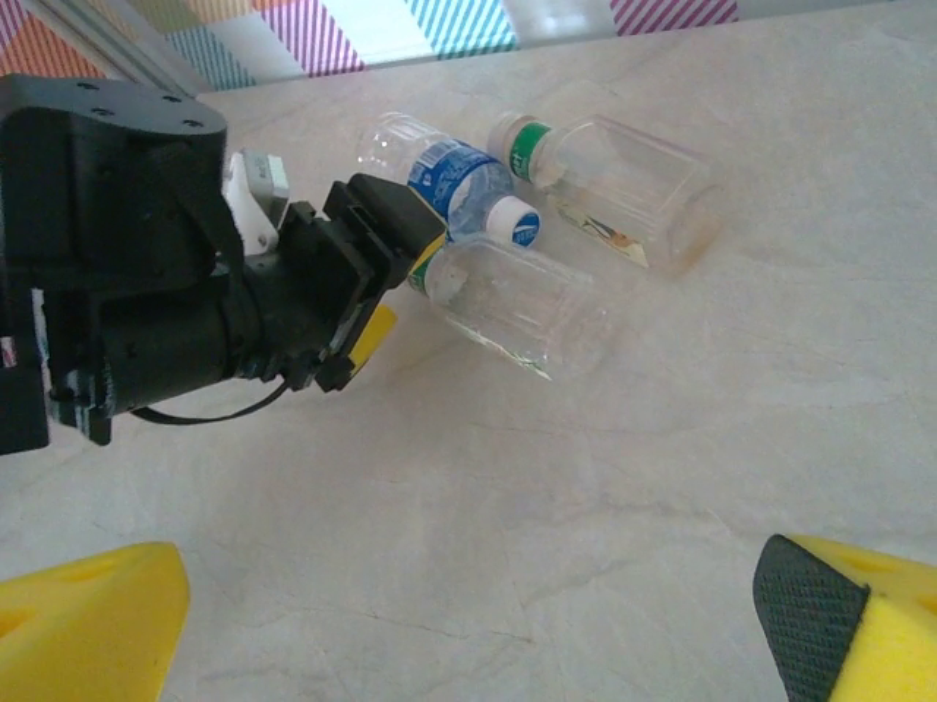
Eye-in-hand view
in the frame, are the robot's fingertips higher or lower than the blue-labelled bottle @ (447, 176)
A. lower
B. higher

A

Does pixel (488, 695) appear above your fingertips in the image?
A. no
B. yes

A

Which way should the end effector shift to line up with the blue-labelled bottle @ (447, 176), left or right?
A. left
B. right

A

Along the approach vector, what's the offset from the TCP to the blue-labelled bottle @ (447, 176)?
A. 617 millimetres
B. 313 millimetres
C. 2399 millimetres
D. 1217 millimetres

B

